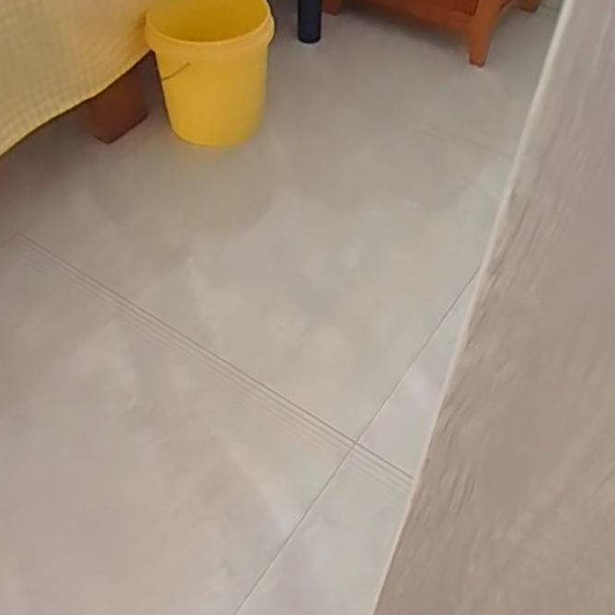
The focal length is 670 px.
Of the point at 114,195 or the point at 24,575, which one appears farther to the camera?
the point at 114,195

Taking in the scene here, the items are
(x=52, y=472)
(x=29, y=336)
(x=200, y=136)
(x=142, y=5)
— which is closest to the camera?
(x=52, y=472)

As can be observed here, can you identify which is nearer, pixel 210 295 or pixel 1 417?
pixel 1 417

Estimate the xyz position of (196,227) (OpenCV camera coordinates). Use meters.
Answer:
(-0.214, -0.153, 1.266)

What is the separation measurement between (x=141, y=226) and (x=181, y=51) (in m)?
0.34

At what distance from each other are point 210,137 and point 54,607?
2.948ft

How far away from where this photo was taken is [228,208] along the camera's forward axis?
49.80 inches

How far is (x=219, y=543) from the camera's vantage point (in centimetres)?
91.7

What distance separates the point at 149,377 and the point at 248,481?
232mm

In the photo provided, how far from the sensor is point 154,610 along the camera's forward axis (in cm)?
86.1

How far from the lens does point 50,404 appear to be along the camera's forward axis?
3.361ft

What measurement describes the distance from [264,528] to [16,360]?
48.0 centimetres

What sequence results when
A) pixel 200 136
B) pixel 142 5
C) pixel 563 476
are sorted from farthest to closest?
1. pixel 200 136
2. pixel 142 5
3. pixel 563 476

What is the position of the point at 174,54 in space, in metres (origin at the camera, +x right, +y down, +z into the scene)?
(-0.256, -0.483, 1.247)

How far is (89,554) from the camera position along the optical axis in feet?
2.93

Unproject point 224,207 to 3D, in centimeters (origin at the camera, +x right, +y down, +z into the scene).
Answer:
(-16.0, -19.3, 126.9)

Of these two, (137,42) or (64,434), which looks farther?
(137,42)

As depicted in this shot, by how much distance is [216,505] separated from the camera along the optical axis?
3.117ft

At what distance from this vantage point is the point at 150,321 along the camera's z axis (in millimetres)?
1128

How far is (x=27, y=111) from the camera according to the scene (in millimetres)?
1115

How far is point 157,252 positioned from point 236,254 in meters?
0.16

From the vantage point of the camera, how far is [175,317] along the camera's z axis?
1.15m

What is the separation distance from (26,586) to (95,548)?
0.303 feet
